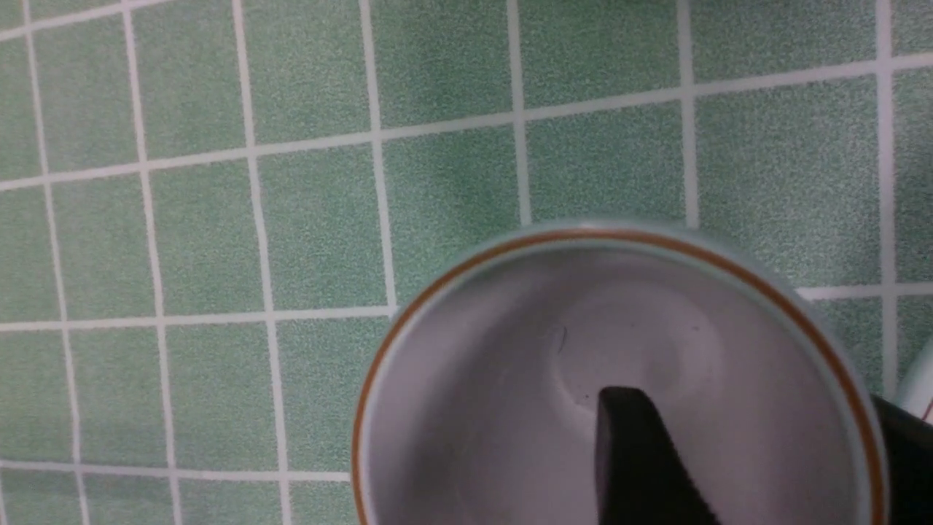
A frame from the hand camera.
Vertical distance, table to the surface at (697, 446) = 1.8 cm.
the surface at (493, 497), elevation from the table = 4.5 cm.
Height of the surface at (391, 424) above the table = 7.2 cm.
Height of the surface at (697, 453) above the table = 1.9 cm.
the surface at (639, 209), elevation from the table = 0.0 cm.
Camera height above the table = 16.1 cm.
